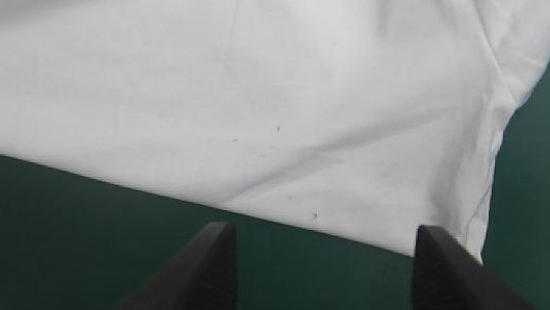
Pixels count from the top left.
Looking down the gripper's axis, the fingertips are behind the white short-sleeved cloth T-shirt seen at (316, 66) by 15.8cm.
